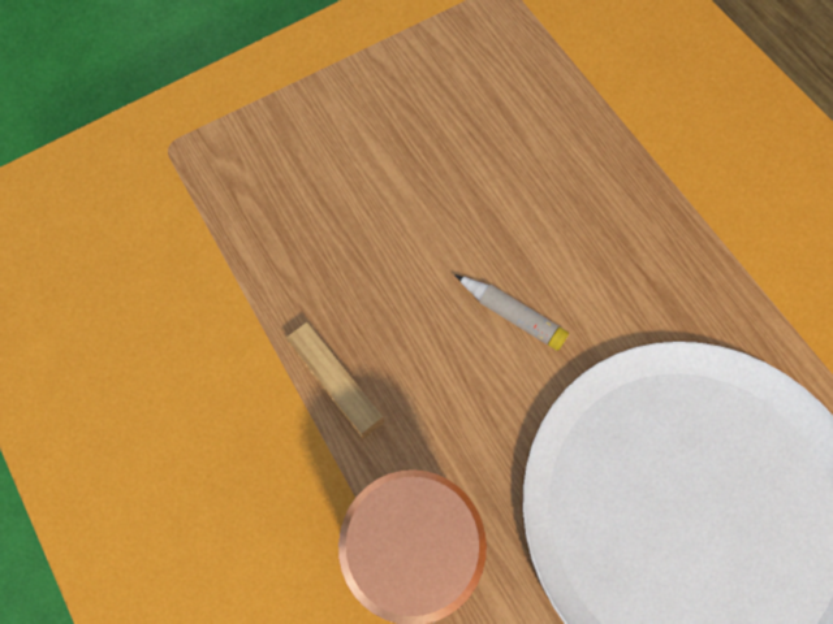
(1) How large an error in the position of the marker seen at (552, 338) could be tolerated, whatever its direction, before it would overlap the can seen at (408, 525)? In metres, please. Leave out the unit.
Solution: 0.128
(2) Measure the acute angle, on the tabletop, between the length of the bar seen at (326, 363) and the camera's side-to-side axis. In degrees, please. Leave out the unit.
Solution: 51
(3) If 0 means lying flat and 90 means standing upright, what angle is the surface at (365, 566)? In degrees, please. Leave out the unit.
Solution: 0
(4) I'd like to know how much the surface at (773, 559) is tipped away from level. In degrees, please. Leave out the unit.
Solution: 0
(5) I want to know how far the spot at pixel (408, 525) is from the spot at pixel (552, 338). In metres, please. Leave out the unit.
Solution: 0.189
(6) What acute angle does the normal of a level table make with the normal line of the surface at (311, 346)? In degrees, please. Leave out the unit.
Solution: 0
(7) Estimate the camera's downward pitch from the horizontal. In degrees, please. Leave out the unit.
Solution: 69
